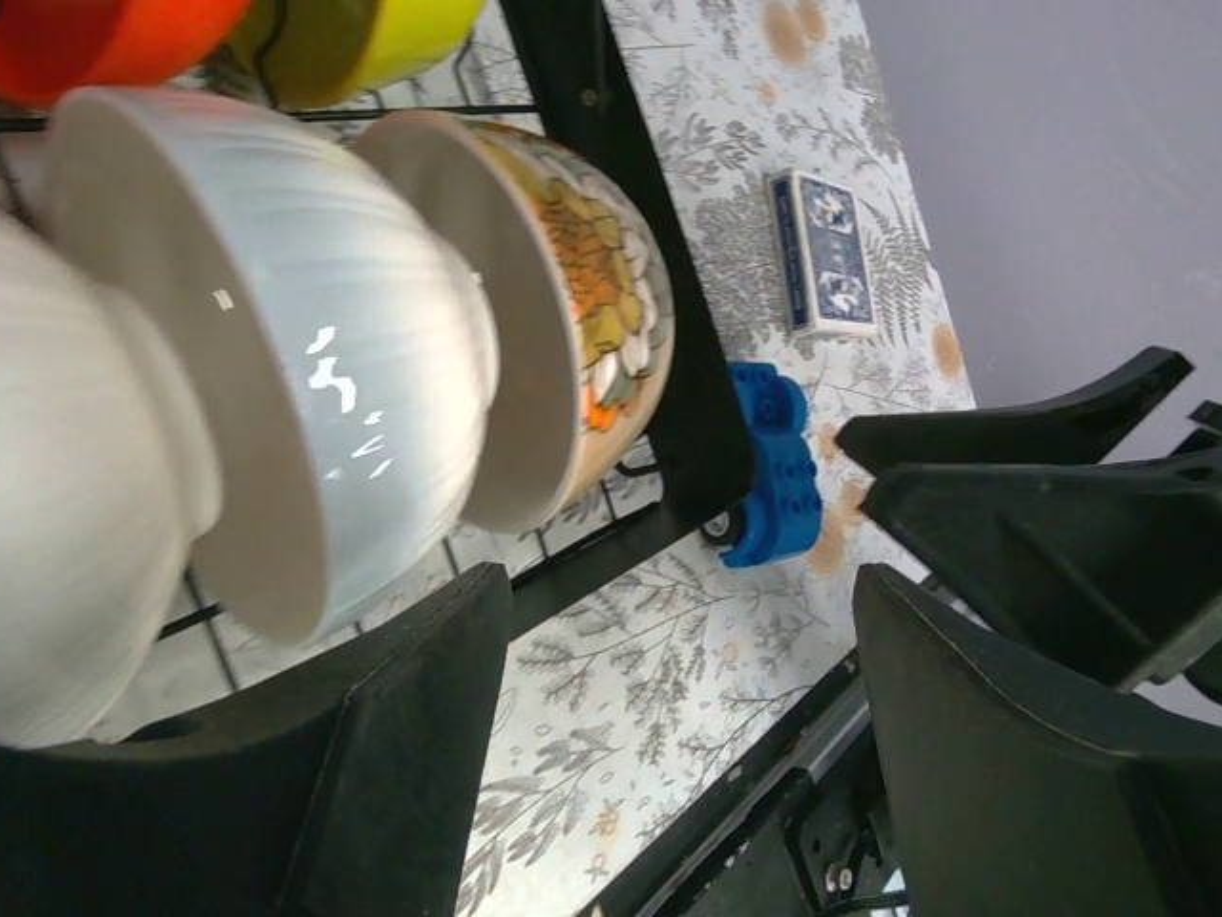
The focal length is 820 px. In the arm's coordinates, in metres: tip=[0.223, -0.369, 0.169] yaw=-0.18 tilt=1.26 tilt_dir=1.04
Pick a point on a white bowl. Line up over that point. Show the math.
White bowl: at (48, 457)
Going straight down, the gripper lands at: (323, 608)
Gap right in the image ≈ -0.089 m
Gap up in the image ≈ 0.012 m
Image right, in the arm's axes = (cos(yaw), sin(yaw)) = (cos(-0.18), sin(-0.18)) = (0.984, -0.179)
Image up, in the arm's axes = (-sin(yaw), cos(yaw)) = (0.179, 0.984)
Move = gap right * image right + gap up * image up = -0.089 * (0.984, -0.179) + 0.012 * (0.179, 0.984) = (-0.085, 0.028) m
Goal = tip + move = (0.223, -0.369) + (-0.085, 0.028) = (0.138, -0.341) m
Distance to move = sqrt((-0.085)^2 + 0.028^2) = 0.089 m
Lined up already (within 0.02 m)? 0.089 >= 0.02, so no
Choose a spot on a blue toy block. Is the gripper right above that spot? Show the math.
Blue toy block: at (779, 511)
Going straight down, the gripper lands at: (323, 608)
Gap right in the image ≈ 0.180 m
Gap up in the image ≈ 0.051 m
Image right, in the arm's axes = (cos(yaw), sin(yaw)) = (cos(-0.18), sin(-0.18)) = (0.984, -0.179)
Image up, in the arm's axes = (-sin(yaw), cos(yaw)) = (0.179, 0.984)
Move = gap right * image right + gap up * image up = 0.180 * (0.984, -0.179) + 0.051 * (0.179, 0.984) = (0.186, 0.018) m
Goal = tip + move = (0.223, -0.369) + (0.186, 0.018) = (0.409, -0.351) m
Distance to move = sqrt(0.186^2 + 0.018^2) = 0.187 m
Lined up (within 0.02 m)? 0.187 >= 0.02, so no
